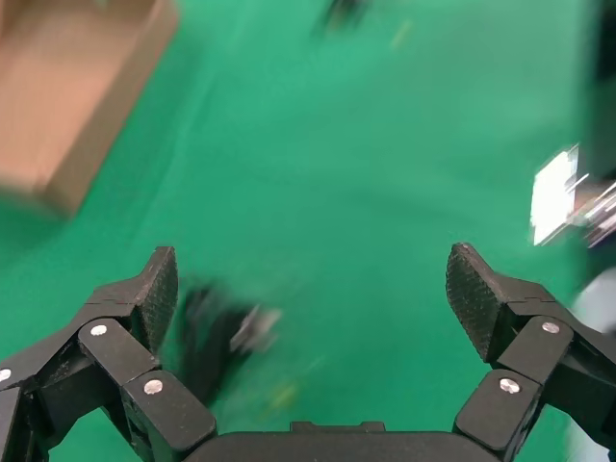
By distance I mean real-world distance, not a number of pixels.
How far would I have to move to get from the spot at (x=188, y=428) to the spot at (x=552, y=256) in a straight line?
331mm
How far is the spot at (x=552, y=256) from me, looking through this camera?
331mm
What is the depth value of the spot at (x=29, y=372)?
87mm
